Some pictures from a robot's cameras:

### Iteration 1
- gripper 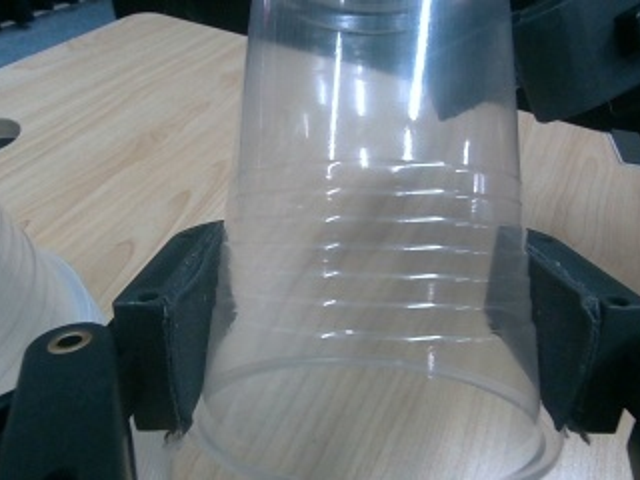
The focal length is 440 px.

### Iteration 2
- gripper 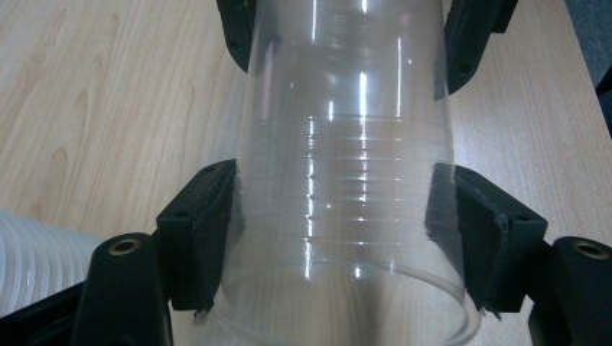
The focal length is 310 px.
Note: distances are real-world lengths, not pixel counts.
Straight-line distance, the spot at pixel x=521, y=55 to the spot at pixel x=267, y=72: 7.5 in.
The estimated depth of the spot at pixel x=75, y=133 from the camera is 9.0 in.
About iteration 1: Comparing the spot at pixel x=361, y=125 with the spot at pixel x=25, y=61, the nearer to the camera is the spot at pixel x=361, y=125.
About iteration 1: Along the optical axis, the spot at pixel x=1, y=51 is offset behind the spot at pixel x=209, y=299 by 64.0 in.
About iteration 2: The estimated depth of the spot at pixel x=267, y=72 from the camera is 3.3 in.
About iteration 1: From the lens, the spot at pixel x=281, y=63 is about 3.5 in away.
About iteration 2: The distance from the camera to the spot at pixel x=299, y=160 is 3.0 in.
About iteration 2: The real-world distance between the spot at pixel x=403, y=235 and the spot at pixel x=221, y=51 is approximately 8.5 in.
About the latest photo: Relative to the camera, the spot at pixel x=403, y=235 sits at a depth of 2.9 in.
